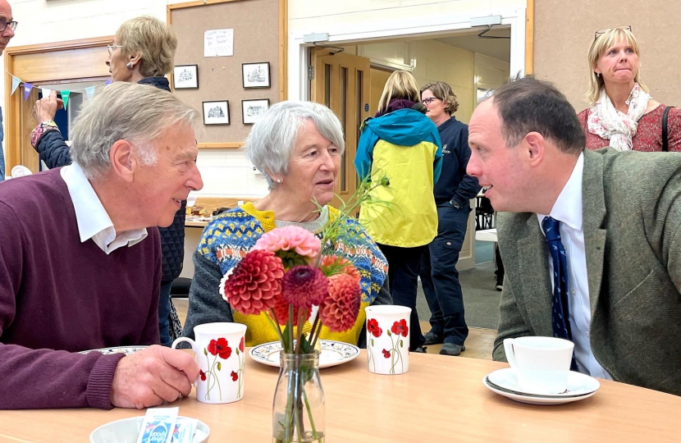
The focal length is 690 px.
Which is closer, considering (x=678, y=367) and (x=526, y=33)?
(x=678, y=367)

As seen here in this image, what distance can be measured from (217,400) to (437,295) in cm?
325

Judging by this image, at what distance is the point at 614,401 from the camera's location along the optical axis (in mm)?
1200

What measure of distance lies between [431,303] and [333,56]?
2.47m

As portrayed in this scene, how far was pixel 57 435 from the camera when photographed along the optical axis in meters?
1.03

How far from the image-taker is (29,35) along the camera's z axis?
7.03 meters

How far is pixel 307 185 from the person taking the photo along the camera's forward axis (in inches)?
80.7

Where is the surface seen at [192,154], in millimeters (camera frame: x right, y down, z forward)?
(-350, -158, 1622)

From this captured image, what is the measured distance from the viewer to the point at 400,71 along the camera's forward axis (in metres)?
4.01

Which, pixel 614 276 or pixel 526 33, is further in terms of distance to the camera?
pixel 526 33

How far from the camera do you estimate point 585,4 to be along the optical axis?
451 cm

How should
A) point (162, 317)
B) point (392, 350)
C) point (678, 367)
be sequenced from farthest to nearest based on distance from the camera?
point (162, 317), point (678, 367), point (392, 350)

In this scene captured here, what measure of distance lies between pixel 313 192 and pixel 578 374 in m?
1.00

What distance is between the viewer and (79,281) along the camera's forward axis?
1.48 meters

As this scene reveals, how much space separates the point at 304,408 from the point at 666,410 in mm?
673

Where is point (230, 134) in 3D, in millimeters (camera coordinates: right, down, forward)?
(-952, -752, 5961)

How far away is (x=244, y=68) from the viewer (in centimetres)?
582

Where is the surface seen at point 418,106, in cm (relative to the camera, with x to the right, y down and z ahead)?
(44, -65, 388)

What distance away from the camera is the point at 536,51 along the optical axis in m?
4.68

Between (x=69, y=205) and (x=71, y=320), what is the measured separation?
0.25 meters

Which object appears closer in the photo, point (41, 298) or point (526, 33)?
point (41, 298)

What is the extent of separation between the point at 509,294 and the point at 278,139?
80cm

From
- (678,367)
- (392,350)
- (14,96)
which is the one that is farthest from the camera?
(14,96)
